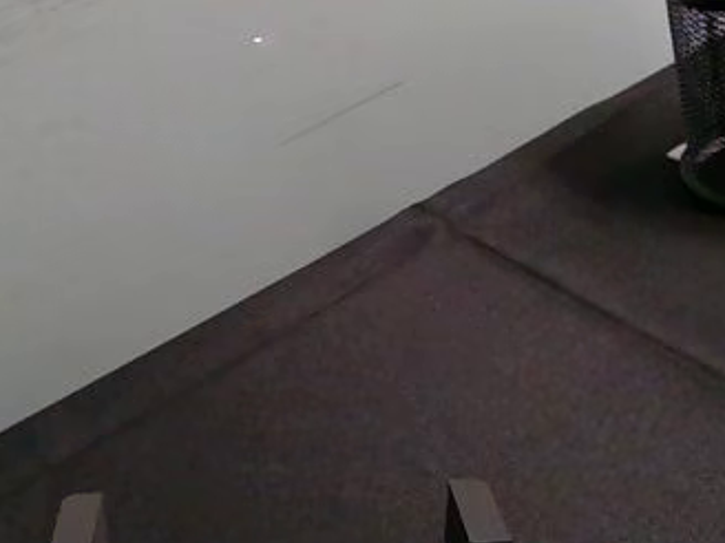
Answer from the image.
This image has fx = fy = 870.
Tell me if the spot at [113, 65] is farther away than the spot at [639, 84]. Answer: Yes.
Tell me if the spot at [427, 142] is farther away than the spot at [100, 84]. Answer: Yes.
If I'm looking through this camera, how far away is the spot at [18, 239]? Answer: 65.6 cm.
